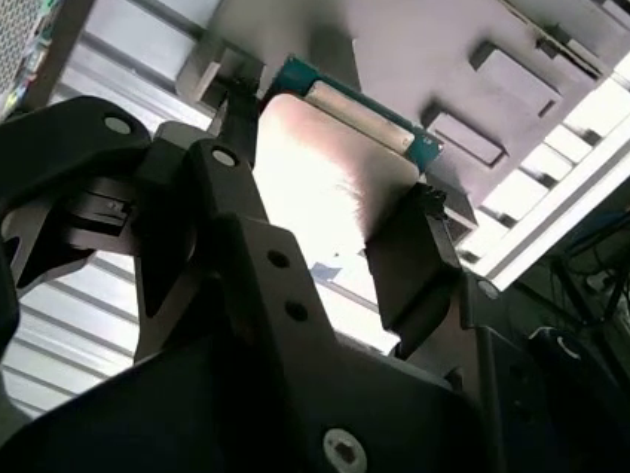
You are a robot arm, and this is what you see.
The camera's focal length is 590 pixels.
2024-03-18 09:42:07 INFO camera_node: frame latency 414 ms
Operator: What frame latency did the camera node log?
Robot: The camera node logged a frame latency of 414 ms.
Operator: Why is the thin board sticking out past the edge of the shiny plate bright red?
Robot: It isn't red; the board's edge is a dark blue-green.
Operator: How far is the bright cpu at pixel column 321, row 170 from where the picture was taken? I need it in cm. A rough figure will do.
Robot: 14 centimetres.
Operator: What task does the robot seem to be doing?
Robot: Handling a flat, shiny chip-like part
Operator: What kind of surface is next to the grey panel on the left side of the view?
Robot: A silvery surface with long parallel ridges is next to the grey panel.
